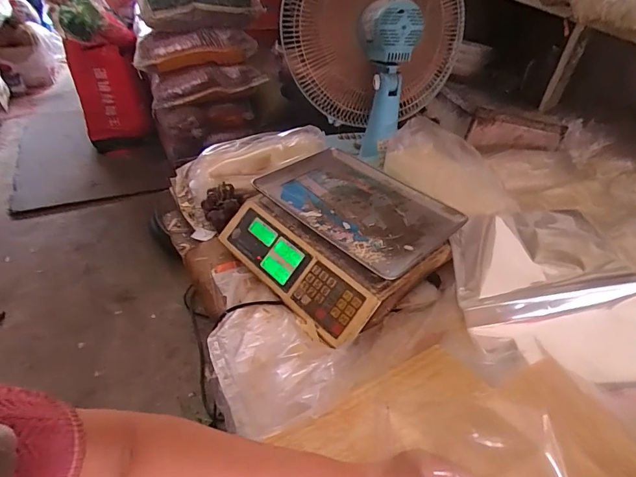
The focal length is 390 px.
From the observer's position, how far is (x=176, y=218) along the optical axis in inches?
36.40

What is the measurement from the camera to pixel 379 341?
606 mm

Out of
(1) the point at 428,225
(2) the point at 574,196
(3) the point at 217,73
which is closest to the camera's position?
(1) the point at 428,225

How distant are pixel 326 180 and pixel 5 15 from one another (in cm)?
240.5

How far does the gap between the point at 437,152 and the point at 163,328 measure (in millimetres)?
928

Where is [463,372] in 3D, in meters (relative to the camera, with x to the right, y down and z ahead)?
(0.194, 0.180, 0.527)

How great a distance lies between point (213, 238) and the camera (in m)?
0.797

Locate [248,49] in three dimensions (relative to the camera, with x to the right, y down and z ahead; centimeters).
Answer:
(-28.7, -77.9, 162.0)

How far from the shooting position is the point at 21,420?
0.247 metres

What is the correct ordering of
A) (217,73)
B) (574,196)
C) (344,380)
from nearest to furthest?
(344,380), (574,196), (217,73)

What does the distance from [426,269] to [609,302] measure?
0.894 feet

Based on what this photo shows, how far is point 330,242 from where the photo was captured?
638mm

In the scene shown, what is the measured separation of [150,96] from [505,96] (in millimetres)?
1373

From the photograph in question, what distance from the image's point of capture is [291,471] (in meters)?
0.335

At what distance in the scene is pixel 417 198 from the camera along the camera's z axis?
73.2 centimetres

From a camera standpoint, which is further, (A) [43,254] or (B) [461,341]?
(A) [43,254]

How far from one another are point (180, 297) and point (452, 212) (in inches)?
35.80

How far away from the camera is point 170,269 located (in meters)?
1.327

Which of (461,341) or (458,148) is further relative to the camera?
(458,148)

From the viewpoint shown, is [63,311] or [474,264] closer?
[474,264]

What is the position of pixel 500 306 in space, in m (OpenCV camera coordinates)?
(0.285, 0.107, 0.616)

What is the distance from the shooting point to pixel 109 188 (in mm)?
1804

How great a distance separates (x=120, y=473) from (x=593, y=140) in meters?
1.109
